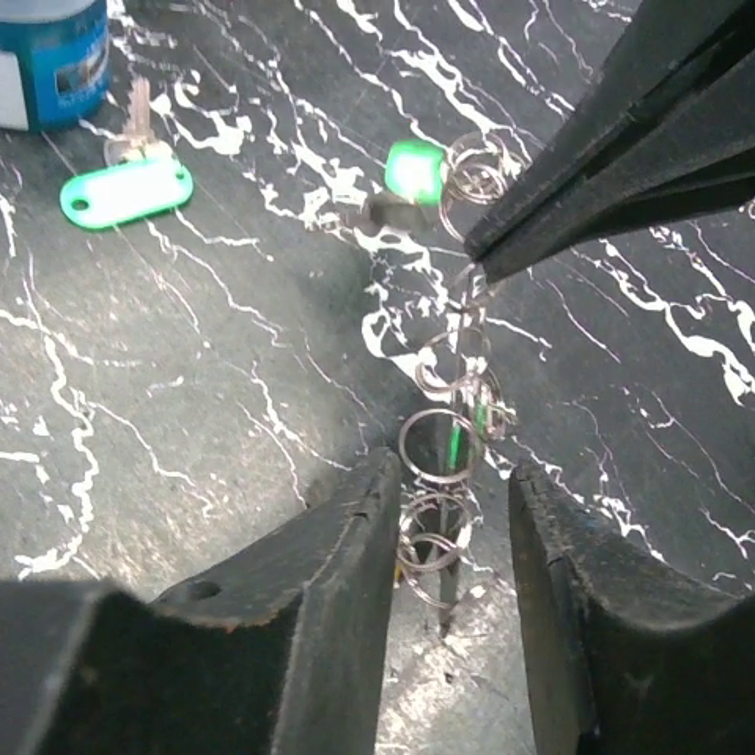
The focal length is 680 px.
The blue-and-white can is positioned to the gripper's left.
Looking down the gripper's axis, the fingertips are behind the blue-and-white can by 148 mm.
The range from the camera to the bare metal key is 270 mm.
Moving straight along its axis, the tool tip reaches the level of the green tag @ (125, 192) after 141 mm.
